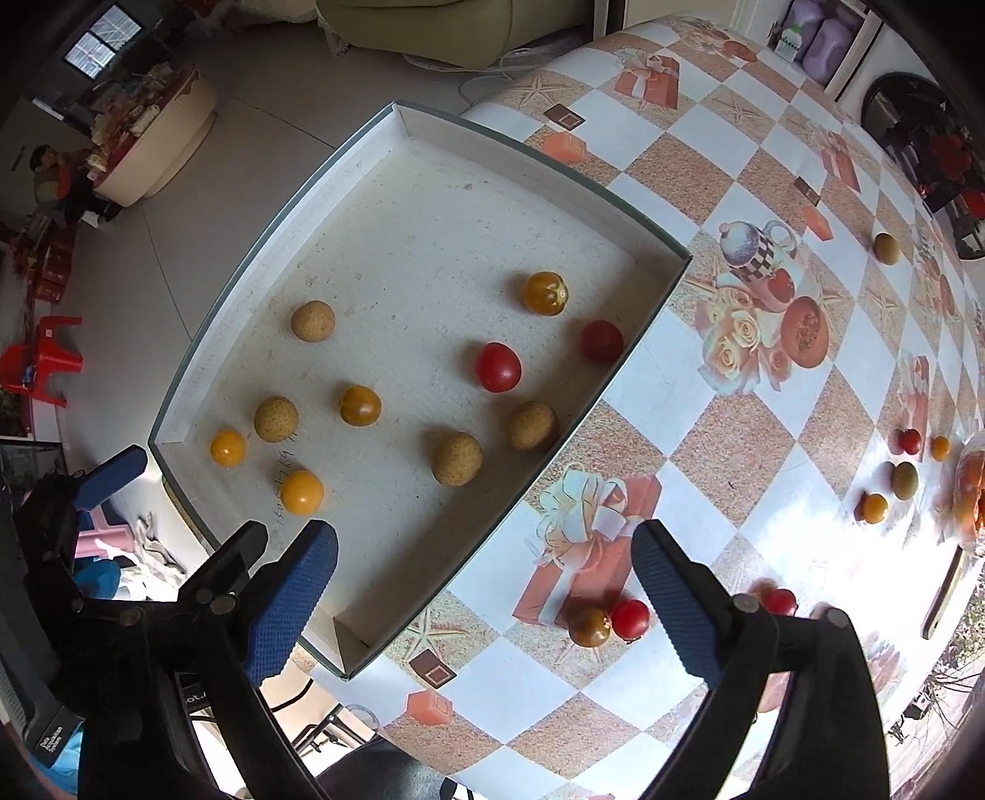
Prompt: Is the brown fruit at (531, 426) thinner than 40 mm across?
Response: yes

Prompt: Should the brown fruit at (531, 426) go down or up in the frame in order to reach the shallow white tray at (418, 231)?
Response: up

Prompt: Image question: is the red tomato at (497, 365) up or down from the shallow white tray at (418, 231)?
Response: down

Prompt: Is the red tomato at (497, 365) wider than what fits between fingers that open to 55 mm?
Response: no

